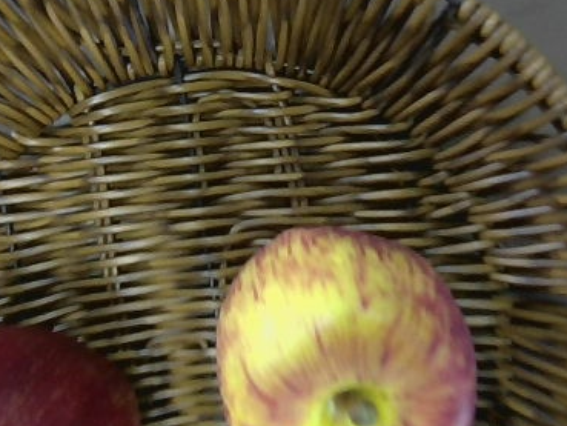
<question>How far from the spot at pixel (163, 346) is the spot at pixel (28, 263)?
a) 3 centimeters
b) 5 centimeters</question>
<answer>b</answer>
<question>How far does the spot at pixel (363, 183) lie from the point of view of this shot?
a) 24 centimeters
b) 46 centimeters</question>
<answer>a</answer>
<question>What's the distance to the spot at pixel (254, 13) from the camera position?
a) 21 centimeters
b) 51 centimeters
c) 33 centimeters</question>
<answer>a</answer>
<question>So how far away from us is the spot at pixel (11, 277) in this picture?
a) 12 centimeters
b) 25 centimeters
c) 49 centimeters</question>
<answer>b</answer>
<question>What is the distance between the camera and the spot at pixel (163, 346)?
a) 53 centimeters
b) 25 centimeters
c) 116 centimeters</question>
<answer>b</answer>
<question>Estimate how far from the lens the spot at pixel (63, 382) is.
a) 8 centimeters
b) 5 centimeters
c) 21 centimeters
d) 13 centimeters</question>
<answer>c</answer>
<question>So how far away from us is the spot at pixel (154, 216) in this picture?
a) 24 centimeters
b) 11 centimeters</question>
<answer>a</answer>
